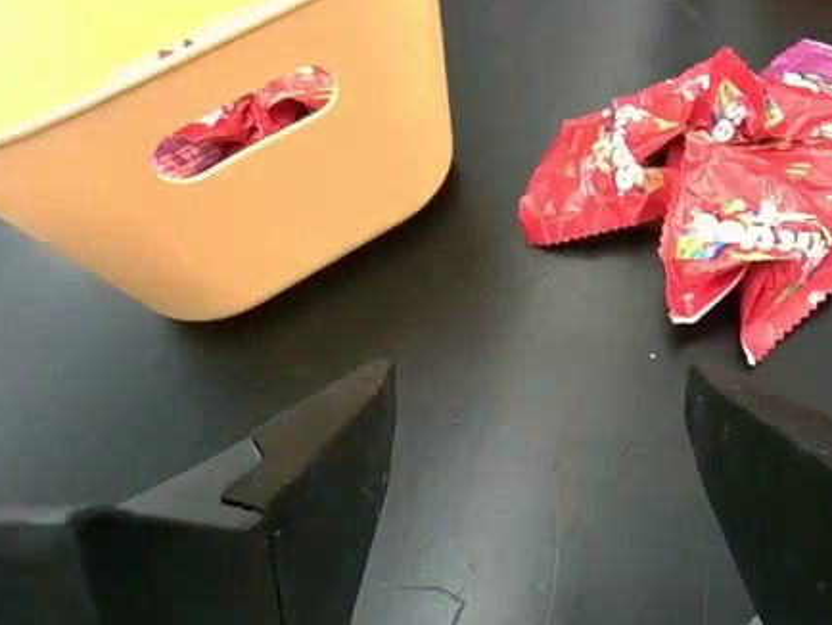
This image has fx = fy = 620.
In relation to the red packets at 708,185, is the yellow bin at 154,108 right or left in the image?
Answer: left
To move toward the yellow bin at 154,108, should the gripper go up or down in the image?
Answer: up
Looking at the photo, should the gripper move up or down to decrease its distance from the red packets at 708,185?
Answer: up
gripper goes 0.04 m forward, fingertips short of the yellow bin at 154,108? True or false?
Answer: true
